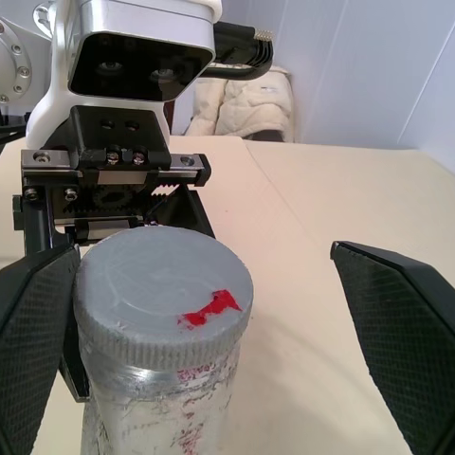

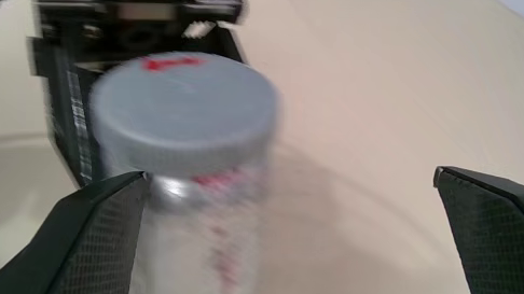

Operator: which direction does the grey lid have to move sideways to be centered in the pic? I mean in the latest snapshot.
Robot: Right
